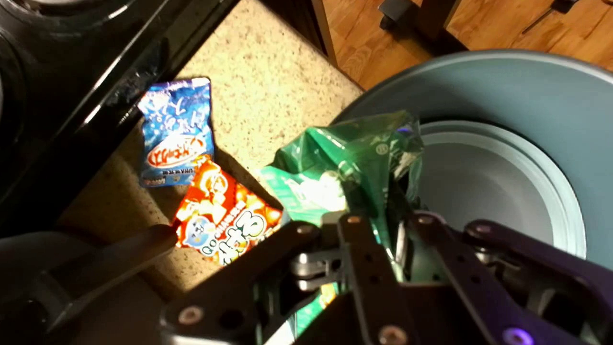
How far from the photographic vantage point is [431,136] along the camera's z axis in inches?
12.67

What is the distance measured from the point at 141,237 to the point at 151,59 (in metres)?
0.181

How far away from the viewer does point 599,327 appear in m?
0.088

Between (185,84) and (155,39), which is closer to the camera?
(155,39)

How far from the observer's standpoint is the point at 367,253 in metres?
0.102

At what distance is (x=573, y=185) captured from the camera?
30.4 centimetres

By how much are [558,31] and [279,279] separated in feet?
4.535

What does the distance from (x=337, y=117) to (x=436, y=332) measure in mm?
188

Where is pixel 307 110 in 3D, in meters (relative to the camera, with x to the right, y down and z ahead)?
(-0.001, -0.068, 0.383)

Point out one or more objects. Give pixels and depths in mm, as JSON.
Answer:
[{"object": "blue packet", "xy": [176, 125], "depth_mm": 385}, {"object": "green packet", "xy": [330, 148], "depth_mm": 167}, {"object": "bowl", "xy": [536, 96], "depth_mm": 266}, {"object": "orange-red packet", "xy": [225, 215], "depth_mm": 367}]

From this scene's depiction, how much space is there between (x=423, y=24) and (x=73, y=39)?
2.995 feet

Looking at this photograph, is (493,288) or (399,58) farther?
(399,58)

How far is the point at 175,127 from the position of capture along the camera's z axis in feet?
1.263

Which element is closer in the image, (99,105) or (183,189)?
(99,105)

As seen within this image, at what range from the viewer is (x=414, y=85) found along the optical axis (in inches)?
10.24

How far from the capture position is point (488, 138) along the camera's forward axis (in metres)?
0.316

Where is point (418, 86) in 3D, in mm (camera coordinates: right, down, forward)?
(82, -65, 262)

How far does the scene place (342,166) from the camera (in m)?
0.162
